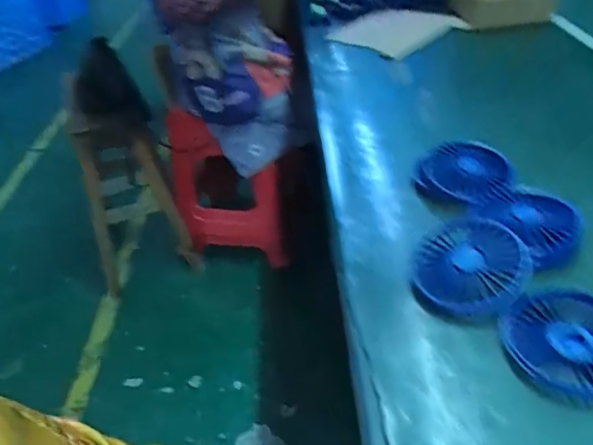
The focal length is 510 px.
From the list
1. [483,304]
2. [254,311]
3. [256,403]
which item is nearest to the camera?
[483,304]

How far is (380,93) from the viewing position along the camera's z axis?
86.9 cm

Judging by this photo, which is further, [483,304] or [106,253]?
[106,253]

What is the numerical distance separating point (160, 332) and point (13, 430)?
123.8 centimetres

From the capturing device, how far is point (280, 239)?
141.3 centimetres

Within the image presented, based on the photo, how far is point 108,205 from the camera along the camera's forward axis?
1.299m

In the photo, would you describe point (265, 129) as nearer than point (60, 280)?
Yes

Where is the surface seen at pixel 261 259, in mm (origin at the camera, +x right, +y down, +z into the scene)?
(-101, 105, 1450)

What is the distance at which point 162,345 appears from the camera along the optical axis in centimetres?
139.7

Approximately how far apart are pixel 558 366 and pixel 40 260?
58.48 inches

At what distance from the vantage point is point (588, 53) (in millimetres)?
793

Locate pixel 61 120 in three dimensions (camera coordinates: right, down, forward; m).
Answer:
(-0.597, -0.259, 1.299)

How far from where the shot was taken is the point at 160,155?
45.26 inches

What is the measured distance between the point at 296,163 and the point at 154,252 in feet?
1.558

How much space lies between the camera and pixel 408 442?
1.065 feet

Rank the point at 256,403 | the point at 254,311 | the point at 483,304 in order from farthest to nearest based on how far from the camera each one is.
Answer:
the point at 254,311 → the point at 256,403 → the point at 483,304

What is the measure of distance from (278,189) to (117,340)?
0.612m

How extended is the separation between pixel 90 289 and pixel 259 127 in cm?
67.7

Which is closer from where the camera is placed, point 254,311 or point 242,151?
point 242,151

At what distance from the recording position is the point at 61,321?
1512mm

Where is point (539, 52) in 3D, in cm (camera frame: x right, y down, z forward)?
(39.1, -27.3, 81.8)

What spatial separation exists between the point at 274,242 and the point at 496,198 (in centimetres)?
97.7

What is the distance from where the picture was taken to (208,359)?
137.5cm
